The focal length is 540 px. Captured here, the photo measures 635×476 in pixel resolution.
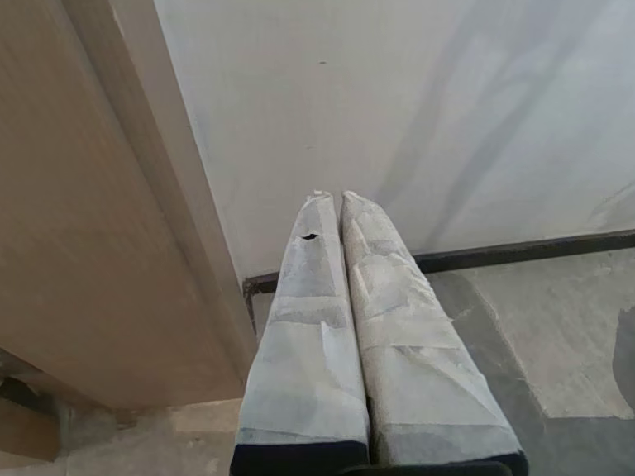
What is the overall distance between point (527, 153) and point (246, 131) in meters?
0.310

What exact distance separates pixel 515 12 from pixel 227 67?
224 millimetres

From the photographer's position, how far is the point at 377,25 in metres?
0.407

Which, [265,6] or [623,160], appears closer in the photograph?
[265,6]

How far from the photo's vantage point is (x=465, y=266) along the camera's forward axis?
82.5 centimetres

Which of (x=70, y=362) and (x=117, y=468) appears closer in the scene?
(x=70, y=362)

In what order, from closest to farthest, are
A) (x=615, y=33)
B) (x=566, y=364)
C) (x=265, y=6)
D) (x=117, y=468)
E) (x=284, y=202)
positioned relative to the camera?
(x=265, y=6) → (x=615, y=33) → (x=284, y=202) → (x=117, y=468) → (x=566, y=364)

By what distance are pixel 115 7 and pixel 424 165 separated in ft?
1.419

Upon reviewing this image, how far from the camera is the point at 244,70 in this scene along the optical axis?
0.425 meters

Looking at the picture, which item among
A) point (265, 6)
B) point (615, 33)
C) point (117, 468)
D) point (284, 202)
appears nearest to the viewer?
point (265, 6)

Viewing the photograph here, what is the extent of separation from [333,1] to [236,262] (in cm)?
41.1

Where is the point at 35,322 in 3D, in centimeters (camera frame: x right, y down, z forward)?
(-21.9, 6.6, 40.8)

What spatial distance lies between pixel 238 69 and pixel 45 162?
21.2cm

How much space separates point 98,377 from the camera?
555mm

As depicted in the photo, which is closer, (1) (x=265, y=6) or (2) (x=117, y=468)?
(1) (x=265, y=6)

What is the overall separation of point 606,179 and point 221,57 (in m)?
0.508

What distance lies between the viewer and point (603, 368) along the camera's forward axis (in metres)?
0.760

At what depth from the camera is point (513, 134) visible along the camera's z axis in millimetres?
559

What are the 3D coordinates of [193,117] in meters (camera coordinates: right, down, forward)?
(-0.108, -0.104, 0.462)

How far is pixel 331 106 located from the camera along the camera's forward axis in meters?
0.480

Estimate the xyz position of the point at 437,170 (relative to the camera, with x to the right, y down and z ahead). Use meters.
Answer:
(0.130, -0.074, 0.598)

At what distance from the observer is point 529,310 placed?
79.7 cm

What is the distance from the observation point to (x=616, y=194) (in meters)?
0.714
